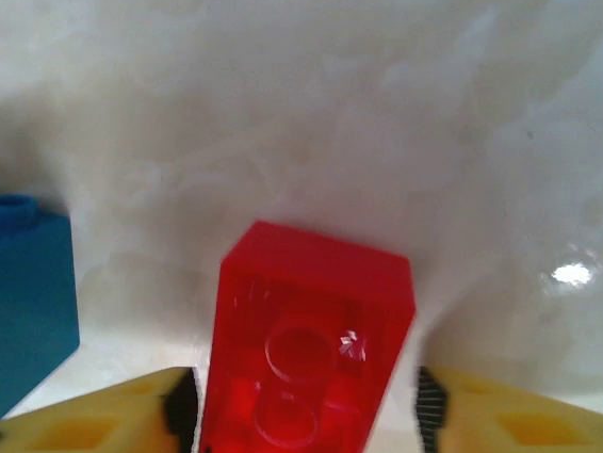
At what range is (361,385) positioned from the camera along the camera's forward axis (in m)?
0.07

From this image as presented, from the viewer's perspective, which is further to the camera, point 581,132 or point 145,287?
point 145,287

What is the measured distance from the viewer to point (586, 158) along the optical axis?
0.241 ft

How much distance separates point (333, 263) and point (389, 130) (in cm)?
2.7

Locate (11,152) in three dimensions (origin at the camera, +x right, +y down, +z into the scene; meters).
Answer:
(-0.066, -0.017, 0.095)

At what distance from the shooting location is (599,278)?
8.1 centimetres

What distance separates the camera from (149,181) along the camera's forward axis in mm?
91

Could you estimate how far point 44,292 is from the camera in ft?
0.31

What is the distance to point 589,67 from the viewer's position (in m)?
0.07

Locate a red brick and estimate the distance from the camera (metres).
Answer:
(306, 342), 0.071 metres

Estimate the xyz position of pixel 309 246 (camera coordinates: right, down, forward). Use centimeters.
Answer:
(0.2, 0.4, 8.0)

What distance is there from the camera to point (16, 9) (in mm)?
83

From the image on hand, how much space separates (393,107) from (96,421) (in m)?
0.07

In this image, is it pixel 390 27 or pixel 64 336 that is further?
pixel 64 336

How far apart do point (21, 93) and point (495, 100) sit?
0.10m

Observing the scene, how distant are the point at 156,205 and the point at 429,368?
0.223ft

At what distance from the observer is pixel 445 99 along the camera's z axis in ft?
0.24

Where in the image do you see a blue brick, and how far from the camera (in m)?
(12, 289), 0.084 m
